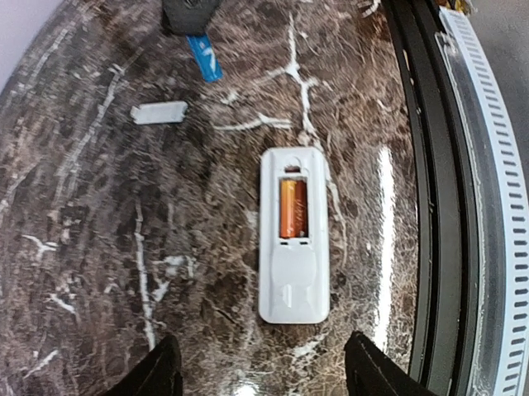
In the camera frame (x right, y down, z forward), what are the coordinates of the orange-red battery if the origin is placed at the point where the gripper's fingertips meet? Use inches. 0.9, -1.9, 4.3
